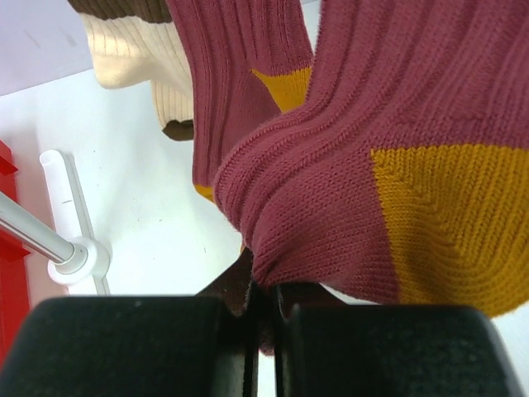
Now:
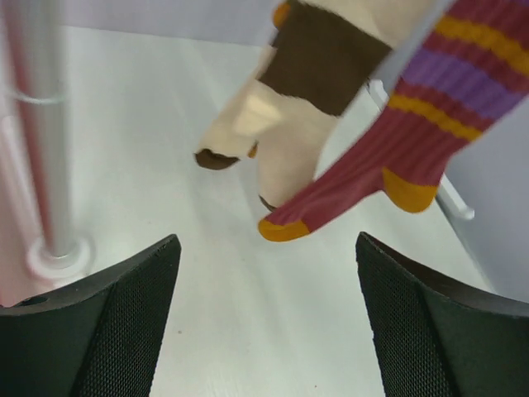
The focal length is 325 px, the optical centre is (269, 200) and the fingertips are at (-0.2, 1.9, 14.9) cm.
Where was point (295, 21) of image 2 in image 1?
out of view
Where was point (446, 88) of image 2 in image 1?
out of view
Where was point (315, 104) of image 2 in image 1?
[143, 18]
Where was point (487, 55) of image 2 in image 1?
out of view
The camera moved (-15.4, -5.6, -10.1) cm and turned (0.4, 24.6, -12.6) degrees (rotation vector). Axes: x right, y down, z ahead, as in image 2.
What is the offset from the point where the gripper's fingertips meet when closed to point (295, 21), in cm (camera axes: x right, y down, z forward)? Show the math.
Same point in image 1: out of view, so can't triangulate
Depth ≈ 20.6 cm
Right of the camera = (x − centre x) × depth / focal length = (295 − 269) × 20.6 / 325 = 1.6 cm
Down from the camera = (y − centre y) × depth / focal length = (21 − 200) × 20.6 / 325 = -11.3 cm
Offset = (right, down, depth) − fingertips = (1.6, -11.3, 20.6) − (-0.2, 1.9, 14.9) = (1.8, -13.2, 5.7) cm
Between the fingers? no
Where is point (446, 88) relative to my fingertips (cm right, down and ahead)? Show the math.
Same point in image 1: out of view, so can't triangulate
Depth ≈ 19.7 cm
Right of the camera ≈ 10.9 cm
Down from the camera ≈ -6.8 cm
Offset = (right, down, depth) − fingertips = (10.9, -6.8, 19.7) − (-0.2, 1.9, 14.9) = (11.1, -8.7, 4.8) cm
Between the fingers? no
